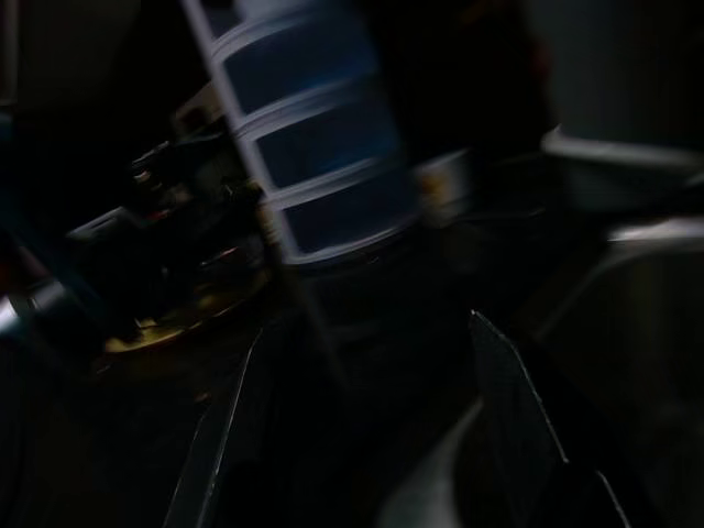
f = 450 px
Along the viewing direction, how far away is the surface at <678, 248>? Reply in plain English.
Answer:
Depth: 38.0 cm.
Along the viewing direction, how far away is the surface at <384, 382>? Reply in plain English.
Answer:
Depth: 28.2 cm.
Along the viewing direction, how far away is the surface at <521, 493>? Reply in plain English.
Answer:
Depth: 7.7 cm.
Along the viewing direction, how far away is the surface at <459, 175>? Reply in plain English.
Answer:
Depth: 60.4 cm.
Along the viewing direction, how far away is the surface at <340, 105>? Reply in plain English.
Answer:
Depth: 56.4 cm.
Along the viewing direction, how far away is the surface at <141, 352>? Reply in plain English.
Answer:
Depth: 47.9 cm.
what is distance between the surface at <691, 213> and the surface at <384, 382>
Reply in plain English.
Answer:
~32.0 cm
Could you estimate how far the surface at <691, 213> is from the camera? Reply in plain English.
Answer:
Roughly 38.9 cm from the viewpoint.
